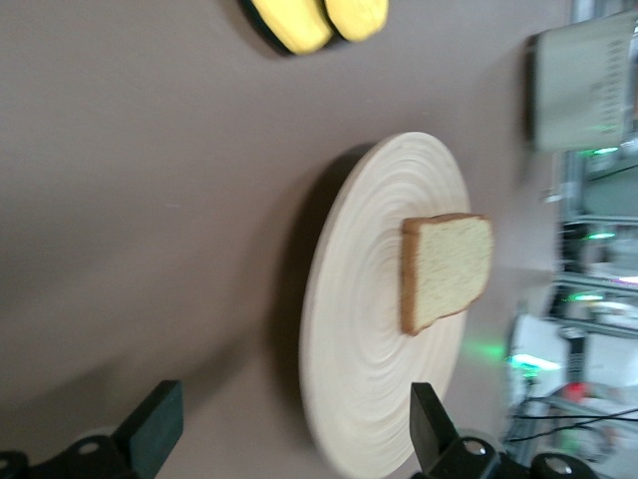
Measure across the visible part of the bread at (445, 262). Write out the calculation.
Actual size ≈ 10.8 cm
Endpoints: (443, 319), (447, 214)
Size in pixels = √((447 − 443)² + (319 − 214)²) = 105 px
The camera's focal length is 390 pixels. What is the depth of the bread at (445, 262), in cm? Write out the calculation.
Depth = focal length × actual size ÷ size in pixels = 390 × 10.8 ÷ 105 = 40.1 cm
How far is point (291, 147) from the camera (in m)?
0.267
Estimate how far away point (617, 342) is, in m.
0.806
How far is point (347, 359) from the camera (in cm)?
30.4
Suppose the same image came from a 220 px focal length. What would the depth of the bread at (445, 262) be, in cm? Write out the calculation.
Depth = focal length × actual size ÷ size in pixels = 220 × 10.8 ÷ 105 = 22.6 cm
